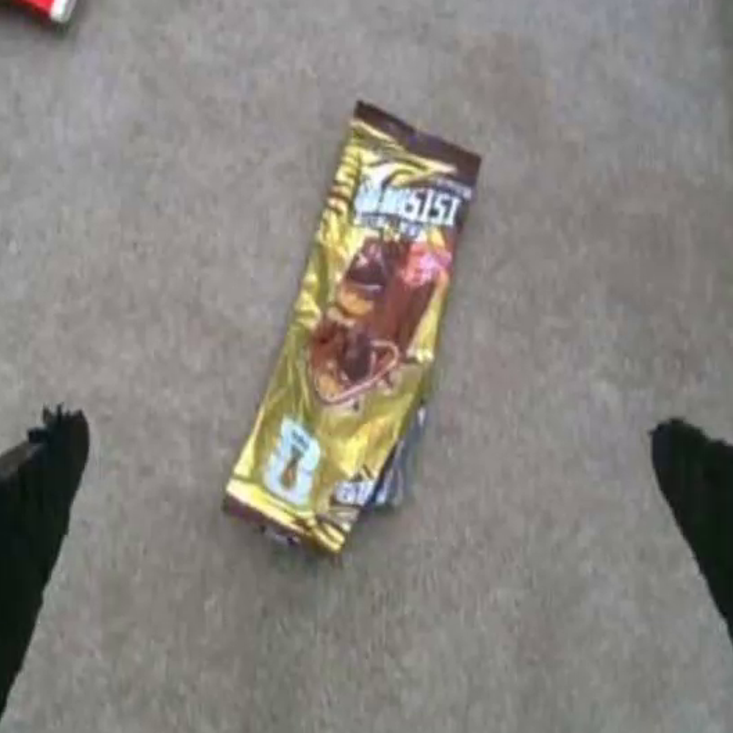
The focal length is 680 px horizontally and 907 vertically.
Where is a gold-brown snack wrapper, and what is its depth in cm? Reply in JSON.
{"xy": [355, 330], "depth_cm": 34.2}
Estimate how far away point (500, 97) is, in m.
0.43
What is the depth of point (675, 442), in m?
0.12
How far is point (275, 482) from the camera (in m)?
0.29
